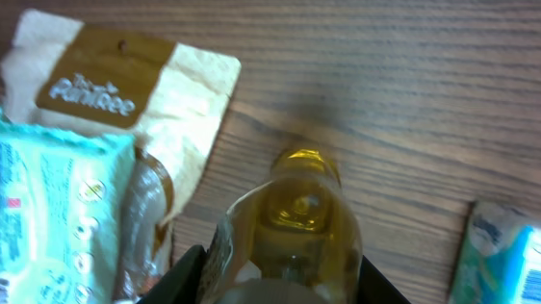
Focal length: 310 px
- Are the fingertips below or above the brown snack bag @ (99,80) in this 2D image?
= below
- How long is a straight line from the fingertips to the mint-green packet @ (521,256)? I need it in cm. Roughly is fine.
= 12
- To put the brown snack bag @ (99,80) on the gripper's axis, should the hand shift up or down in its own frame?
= up
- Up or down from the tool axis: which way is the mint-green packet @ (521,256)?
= down
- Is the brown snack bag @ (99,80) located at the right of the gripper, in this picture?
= no
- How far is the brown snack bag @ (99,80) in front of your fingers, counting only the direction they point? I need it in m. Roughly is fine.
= 0.12
